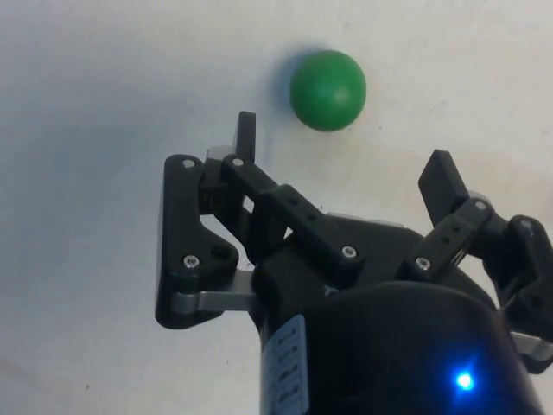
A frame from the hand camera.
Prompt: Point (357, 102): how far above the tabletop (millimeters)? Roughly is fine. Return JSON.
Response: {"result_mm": 38}

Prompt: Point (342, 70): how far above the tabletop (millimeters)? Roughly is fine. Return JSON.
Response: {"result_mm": 35}

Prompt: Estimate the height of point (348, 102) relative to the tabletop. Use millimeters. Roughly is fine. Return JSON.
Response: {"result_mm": 41}

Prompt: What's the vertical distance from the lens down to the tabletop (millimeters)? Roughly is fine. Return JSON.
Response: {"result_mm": 299}

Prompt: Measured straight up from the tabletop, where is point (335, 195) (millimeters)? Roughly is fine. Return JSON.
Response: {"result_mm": 0}

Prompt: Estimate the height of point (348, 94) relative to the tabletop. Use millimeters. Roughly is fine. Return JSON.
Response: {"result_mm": 40}

